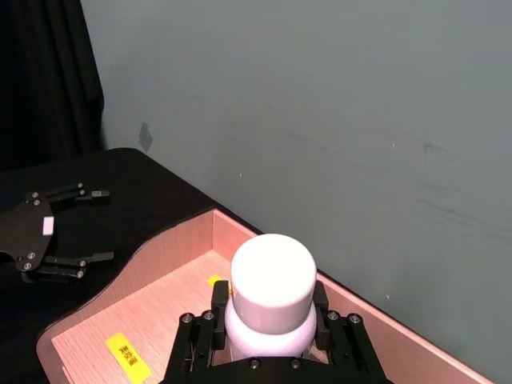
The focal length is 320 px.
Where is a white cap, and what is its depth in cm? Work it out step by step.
Pixel: (273, 267)
Edges: (274, 234), (274, 334)
Size in pixels = 334 − 234 = 100 px
Physical size ≈ 4.0 cm
Depth = focal length × physical size / size in pixels = 320 × 4.0 / 100 = 12.8 cm
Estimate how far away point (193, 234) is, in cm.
33.2
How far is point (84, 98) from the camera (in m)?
0.845
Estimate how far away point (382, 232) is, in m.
0.389
